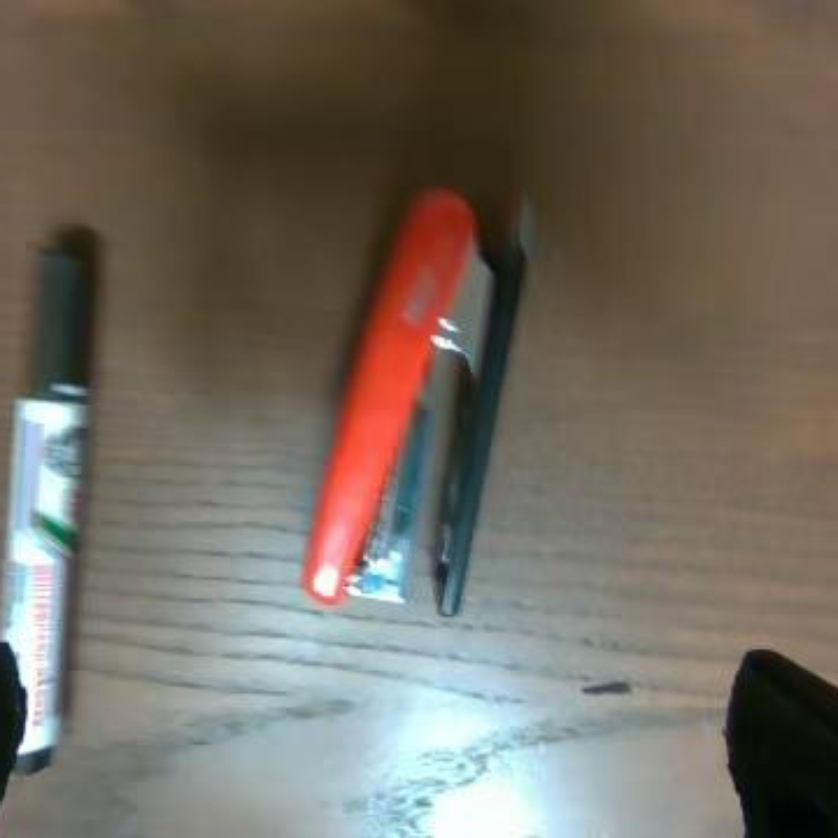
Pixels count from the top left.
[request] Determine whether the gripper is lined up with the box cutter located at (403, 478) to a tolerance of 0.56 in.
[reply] No.
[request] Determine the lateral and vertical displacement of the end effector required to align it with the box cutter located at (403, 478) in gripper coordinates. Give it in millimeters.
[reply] 10 mm right; 22 mm down.
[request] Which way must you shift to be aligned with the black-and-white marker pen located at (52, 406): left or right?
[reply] Left.
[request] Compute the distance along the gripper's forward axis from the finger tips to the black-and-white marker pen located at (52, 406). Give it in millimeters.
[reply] 96 mm.
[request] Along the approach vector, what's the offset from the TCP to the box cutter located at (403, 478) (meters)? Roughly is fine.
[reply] 0.09 m.
